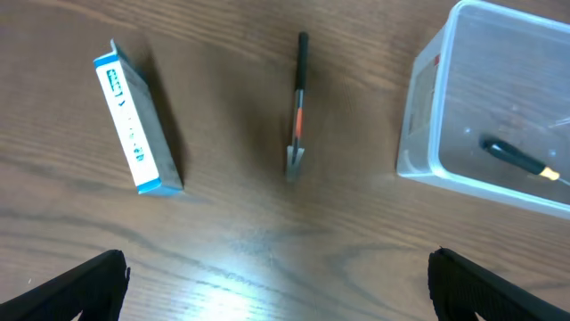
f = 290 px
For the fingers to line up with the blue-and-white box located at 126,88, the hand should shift 0.15 m to the left.
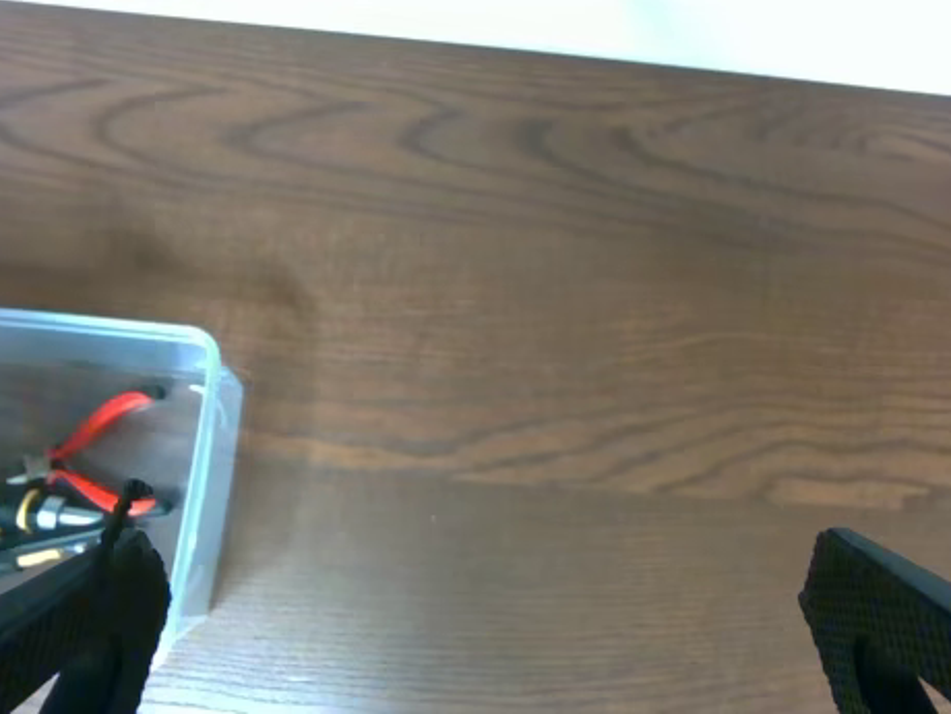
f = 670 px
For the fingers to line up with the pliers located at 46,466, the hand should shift 0.29 m to the left.
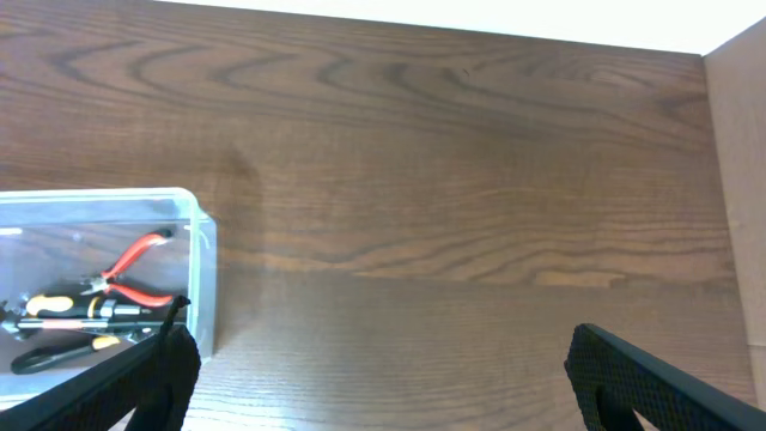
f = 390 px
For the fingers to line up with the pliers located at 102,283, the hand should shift 0.30 m to the left.
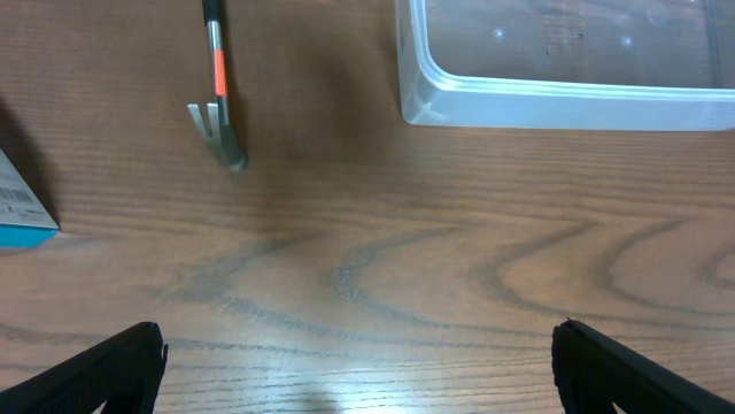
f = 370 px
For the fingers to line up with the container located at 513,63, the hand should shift 0.12 m to the right.
